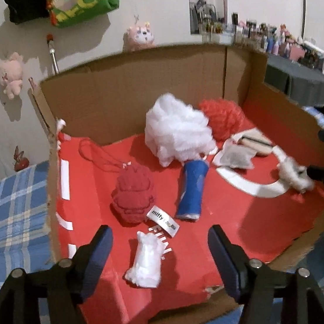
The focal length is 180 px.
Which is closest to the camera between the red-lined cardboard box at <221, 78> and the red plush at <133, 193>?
The red plush.
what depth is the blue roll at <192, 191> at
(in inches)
7.5 in.
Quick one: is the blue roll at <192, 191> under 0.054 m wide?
Yep.
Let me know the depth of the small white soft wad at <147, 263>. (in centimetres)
14.0 cm.
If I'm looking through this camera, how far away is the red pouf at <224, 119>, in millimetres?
237 mm.
